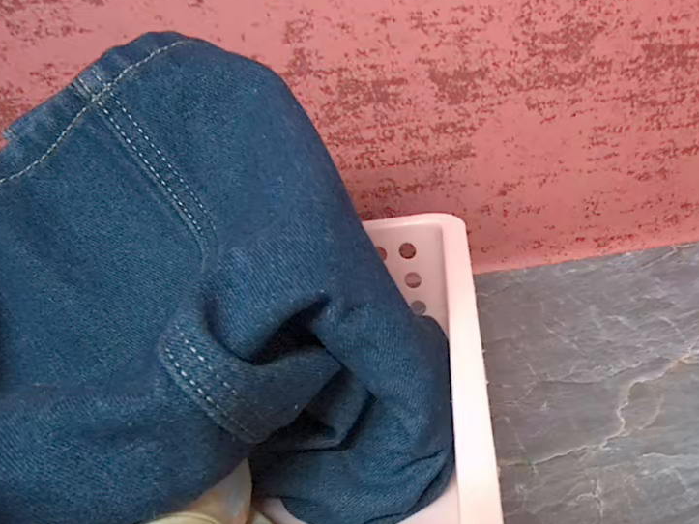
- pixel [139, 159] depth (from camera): 12 inches
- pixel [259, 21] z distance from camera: 17 inches
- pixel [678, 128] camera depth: 17 inches
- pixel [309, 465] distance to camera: 11 inches
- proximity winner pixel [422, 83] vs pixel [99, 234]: Pixel [99, 234]
